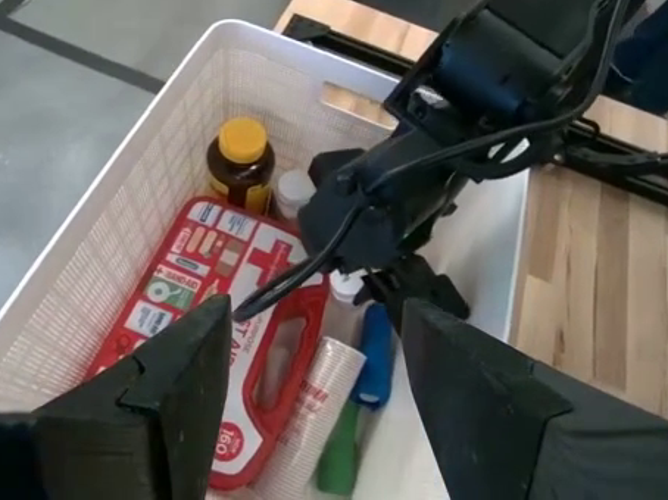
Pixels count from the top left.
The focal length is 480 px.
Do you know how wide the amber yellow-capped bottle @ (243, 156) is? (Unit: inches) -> 2.6
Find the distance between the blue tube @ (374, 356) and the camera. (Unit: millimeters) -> 463
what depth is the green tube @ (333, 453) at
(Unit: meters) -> 0.433
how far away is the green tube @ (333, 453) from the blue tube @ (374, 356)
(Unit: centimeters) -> 9.7
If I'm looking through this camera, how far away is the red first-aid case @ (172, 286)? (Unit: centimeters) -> 42.8
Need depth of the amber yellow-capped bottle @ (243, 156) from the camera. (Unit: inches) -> 17.9
